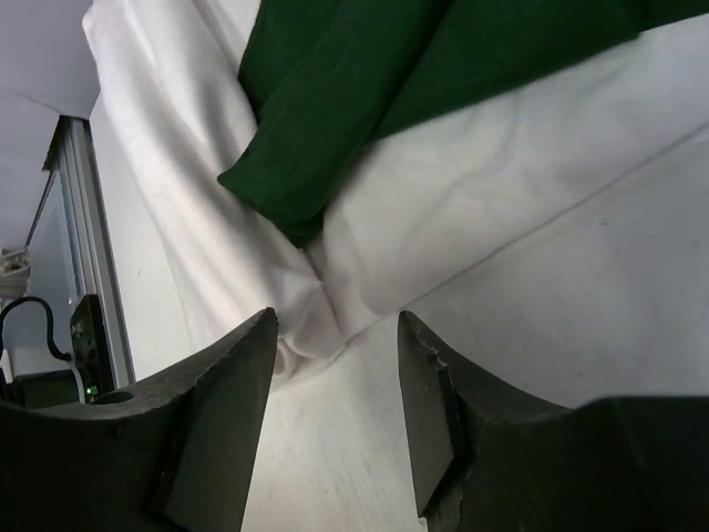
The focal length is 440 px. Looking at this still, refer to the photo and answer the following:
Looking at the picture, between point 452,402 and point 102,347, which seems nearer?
point 452,402

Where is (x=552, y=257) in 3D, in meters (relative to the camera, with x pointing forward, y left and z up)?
(0.135, -0.062, 0.005)

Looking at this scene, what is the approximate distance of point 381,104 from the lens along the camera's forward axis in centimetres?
15.3

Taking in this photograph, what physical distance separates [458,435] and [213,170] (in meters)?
0.153

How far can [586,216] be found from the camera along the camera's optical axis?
0.422ft

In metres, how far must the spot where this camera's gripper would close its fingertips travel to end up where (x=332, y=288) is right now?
0.053

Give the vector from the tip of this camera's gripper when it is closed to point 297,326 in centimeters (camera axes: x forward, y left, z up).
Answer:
(3.2, 1.8, -0.6)

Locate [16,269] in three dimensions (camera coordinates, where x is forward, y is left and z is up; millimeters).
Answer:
(642, 508, 4)

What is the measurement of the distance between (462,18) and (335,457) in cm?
18.2

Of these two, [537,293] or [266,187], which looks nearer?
[537,293]

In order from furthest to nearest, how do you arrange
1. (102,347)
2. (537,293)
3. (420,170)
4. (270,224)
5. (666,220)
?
(102,347) > (270,224) > (420,170) > (537,293) > (666,220)

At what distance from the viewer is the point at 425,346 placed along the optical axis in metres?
0.110

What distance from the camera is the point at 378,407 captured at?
0.182 metres

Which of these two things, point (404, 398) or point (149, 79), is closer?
point (404, 398)

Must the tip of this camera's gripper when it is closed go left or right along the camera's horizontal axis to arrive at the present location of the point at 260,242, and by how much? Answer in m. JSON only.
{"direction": "left", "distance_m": 0.034}

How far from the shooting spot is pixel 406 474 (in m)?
0.172

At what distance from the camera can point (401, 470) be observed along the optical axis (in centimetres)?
17.4

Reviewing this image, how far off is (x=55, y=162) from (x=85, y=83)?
0.138m

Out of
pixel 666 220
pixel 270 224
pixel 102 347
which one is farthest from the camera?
pixel 102 347

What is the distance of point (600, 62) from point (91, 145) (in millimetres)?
534

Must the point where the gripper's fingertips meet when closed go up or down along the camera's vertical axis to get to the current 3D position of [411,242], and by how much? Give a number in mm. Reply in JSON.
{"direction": "up", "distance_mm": 29}

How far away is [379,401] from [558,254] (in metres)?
0.093

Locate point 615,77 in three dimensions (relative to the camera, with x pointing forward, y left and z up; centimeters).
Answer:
(12.4, -7.5, 5.7)

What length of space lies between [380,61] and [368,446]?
152mm

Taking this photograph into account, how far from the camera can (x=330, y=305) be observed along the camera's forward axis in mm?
201

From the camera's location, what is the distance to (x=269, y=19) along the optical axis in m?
0.198

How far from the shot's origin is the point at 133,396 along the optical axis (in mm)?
76
